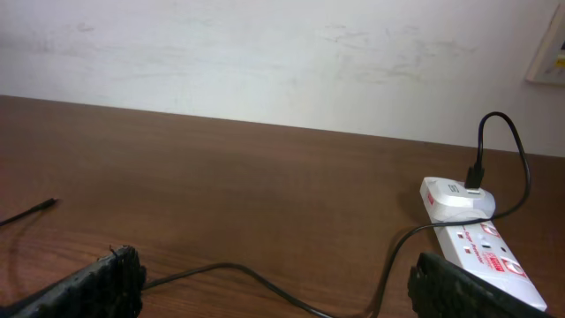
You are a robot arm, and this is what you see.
Teleop check — nudging the hand 0.26 m forward, would it still be short of the white adapter at (475,248)? no
How much do the fingers need to go left or right to get in line with the white adapter at (475,248)? (in meters) right by 0.206 m
